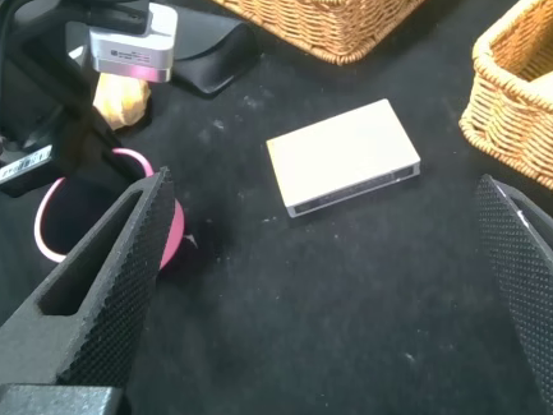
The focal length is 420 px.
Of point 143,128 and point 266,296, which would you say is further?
point 143,128

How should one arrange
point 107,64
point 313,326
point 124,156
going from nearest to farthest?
point 107,64 < point 313,326 < point 124,156

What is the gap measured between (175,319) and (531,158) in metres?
0.255

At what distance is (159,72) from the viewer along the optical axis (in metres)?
0.236

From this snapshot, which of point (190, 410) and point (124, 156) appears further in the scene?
point (124, 156)

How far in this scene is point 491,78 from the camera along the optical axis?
0.237 metres

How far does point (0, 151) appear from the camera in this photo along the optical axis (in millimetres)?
246

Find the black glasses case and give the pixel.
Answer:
(206,61)

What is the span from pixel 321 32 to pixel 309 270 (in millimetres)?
201

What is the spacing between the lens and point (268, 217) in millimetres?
302

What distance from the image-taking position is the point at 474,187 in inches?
10.73

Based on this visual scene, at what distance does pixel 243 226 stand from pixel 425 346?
146mm

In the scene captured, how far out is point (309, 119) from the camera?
13.29 inches

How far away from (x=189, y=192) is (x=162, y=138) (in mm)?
69

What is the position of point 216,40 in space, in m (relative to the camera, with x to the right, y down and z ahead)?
(-0.052, -0.147, 0.365)

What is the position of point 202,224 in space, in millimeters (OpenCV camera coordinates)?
(-55, 12, 314)

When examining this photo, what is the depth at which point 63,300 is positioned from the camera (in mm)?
86

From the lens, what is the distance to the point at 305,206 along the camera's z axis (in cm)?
28.9
